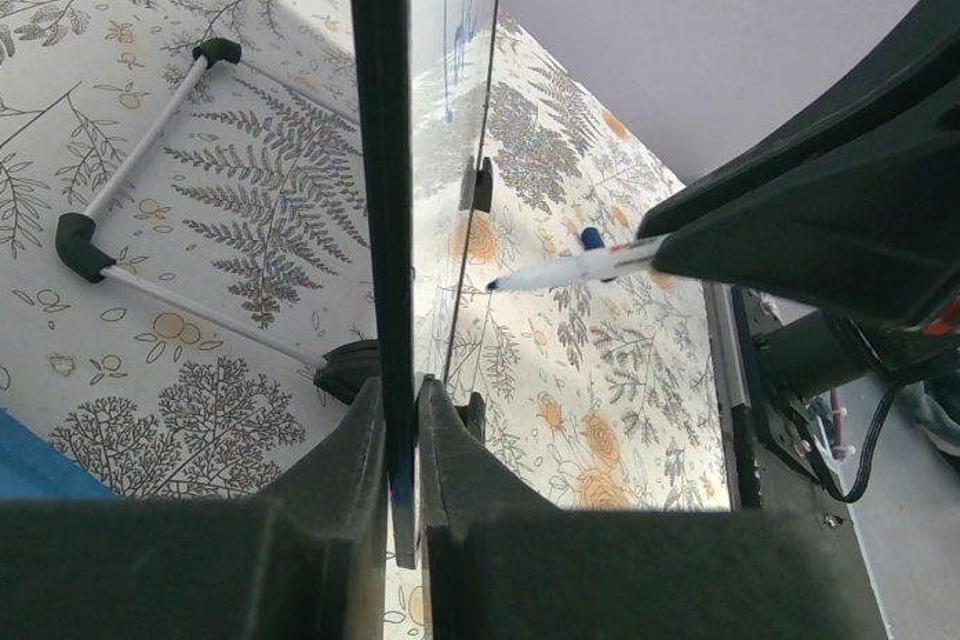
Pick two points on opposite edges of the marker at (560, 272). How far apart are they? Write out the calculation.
Actual size: about 5.4 cm
Edge pixels: (487, 289), (656, 252)
Size in pixels = sqrt((656 - 487)^2 + (289 - 252)^2) = 173 px
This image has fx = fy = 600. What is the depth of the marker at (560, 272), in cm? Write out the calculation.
Depth = focal length * actual size / size in pixels = 600 * 5.4 / 173 = 18.7 cm
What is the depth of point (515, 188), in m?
0.419
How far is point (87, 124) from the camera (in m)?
0.230
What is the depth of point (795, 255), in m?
0.179
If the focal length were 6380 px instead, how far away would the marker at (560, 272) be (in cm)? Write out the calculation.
Depth = focal length * actual size / size in pixels = 6380 * 5.4 / 173 = 199.1 cm
